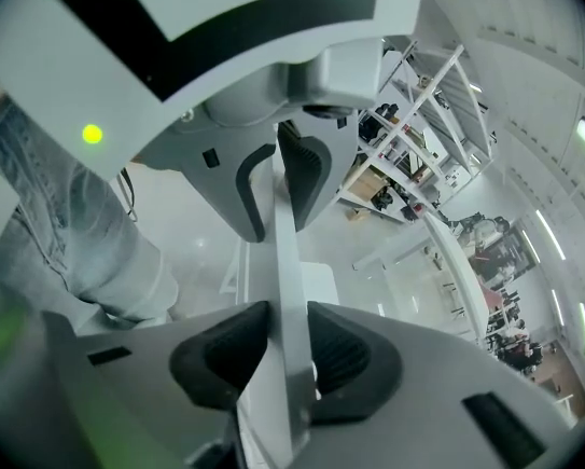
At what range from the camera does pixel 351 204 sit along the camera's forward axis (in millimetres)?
2097

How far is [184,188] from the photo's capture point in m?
1.060

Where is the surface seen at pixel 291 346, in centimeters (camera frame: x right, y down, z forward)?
(0.0, 5.6, 7.3)

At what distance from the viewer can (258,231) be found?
13.4 centimetres

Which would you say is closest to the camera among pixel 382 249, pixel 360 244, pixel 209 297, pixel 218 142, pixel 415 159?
pixel 218 142

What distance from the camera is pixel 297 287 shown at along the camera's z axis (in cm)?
9.1

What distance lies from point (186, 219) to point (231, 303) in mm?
623

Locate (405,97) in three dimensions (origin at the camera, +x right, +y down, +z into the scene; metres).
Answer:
(1.338, -1.542, 1.282)

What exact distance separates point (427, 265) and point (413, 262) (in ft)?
1.929

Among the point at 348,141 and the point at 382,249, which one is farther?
the point at 382,249

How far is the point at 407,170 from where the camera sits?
4766 millimetres

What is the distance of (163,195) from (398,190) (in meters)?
3.261

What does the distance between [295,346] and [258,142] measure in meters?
0.117

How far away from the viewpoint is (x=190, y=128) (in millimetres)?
78

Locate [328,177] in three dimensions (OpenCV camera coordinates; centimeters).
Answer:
(2.9, -4.5, 12.3)

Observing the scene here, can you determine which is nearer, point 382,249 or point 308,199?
point 308,199

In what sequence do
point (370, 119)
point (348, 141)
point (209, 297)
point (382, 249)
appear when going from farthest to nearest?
point (370, 119) → point (382, 249) → point (209, 297) → point (348, 141)

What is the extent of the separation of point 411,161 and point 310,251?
6279mm

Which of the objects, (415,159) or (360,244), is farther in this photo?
(415,159)

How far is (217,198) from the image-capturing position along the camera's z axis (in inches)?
3.98

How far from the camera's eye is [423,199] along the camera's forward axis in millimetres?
2052

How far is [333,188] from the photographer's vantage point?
0.430 ft

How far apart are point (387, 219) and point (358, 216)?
3.322 ft
